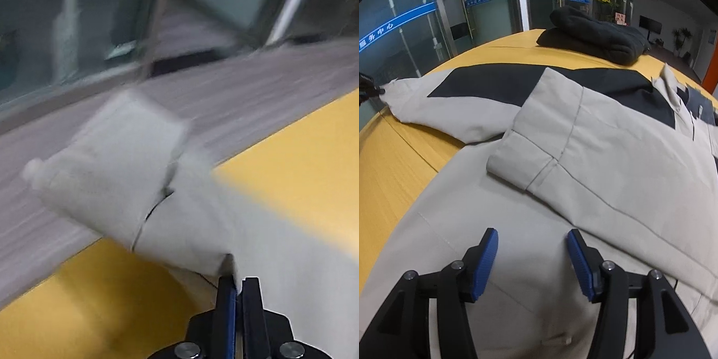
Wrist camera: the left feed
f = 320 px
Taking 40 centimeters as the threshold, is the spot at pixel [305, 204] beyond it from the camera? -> No
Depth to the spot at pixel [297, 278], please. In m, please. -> About 0.225 meters
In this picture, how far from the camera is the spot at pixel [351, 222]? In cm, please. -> About 28.7 centimeters
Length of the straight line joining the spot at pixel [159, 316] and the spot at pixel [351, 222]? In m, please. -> About 0.212 meters
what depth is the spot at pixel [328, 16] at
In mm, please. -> About 2213 millimeters
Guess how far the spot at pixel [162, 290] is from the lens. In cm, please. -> About 21.6 centimeters
